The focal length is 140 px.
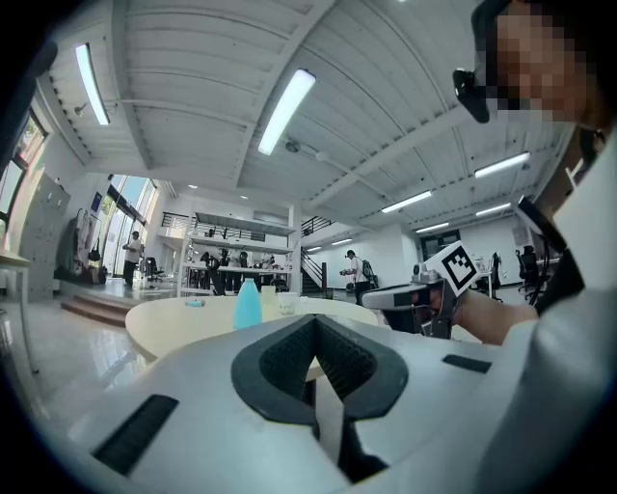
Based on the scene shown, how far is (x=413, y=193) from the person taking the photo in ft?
10.112

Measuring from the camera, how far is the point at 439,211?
3.839 m

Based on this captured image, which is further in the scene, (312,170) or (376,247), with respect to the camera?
(376,247)

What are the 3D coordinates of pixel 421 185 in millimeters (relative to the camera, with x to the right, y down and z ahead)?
(2573, -1384, 2733)

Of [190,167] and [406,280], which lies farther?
[406,280]

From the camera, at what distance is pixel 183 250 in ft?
5.695

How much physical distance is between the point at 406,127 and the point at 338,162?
1250 mm

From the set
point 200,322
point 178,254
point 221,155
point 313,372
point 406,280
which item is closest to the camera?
point 313,372

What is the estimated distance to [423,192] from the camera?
2396 millimetres

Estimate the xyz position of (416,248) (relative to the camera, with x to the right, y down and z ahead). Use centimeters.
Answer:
(450.8, 12.2, 534.3)

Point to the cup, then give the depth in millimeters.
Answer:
(286, 306), 502 millimeters

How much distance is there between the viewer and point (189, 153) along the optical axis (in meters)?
1.886

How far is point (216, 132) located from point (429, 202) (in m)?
5.117

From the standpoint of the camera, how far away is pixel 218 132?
163.4cm

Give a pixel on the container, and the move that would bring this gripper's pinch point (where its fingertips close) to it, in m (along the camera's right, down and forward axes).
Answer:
(248, 304), offset (-0.178, 0.108, 0.255)

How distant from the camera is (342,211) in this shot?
434.3cm

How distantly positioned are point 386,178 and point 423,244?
4.603m

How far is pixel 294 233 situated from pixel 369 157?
6.887ft

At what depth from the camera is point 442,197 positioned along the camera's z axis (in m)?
3.032
